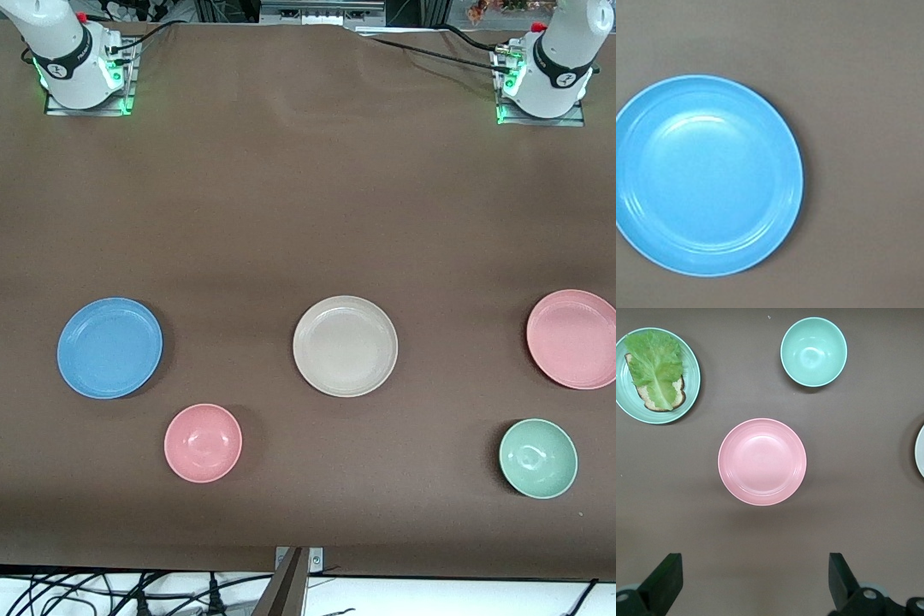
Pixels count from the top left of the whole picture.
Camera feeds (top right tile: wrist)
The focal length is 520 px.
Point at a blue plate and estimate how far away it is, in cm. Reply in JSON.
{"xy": [702, 176], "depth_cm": 51.7}
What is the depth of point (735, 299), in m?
0.55
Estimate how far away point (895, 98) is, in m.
0.50
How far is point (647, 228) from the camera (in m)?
0.53
